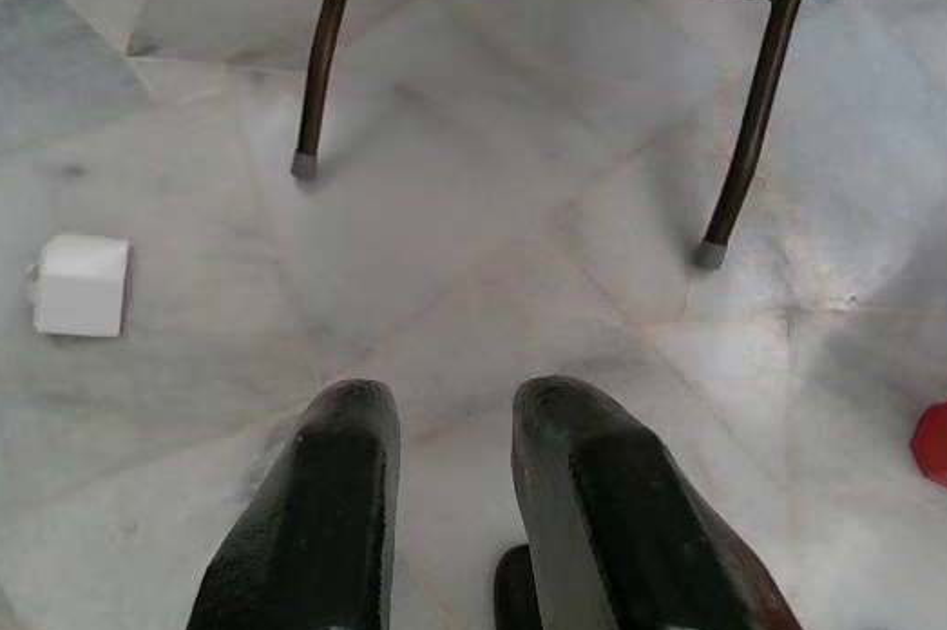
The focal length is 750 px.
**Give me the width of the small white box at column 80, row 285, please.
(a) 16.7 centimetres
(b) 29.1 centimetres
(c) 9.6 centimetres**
(c)

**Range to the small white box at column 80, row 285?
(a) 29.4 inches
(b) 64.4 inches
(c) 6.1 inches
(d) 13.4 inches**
(a)

